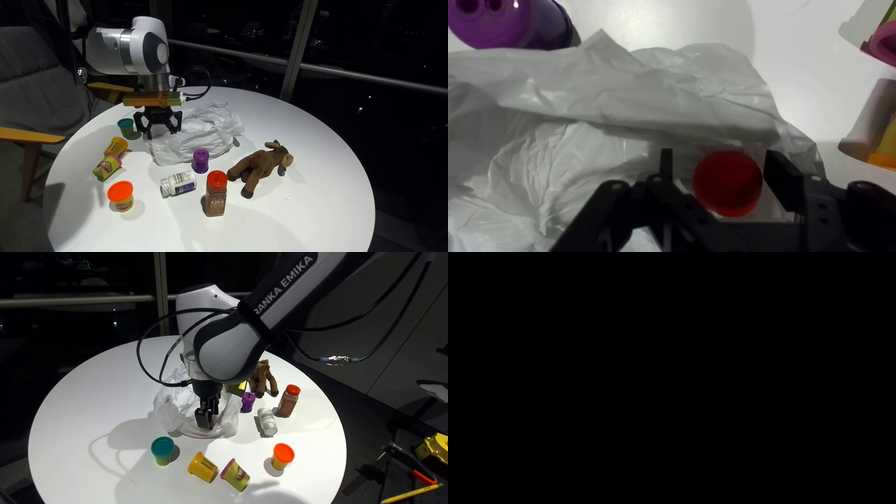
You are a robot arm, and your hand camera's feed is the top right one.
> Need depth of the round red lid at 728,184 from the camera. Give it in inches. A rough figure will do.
About 6 inches from the camera.
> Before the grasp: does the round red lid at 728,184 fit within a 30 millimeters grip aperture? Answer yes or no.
no
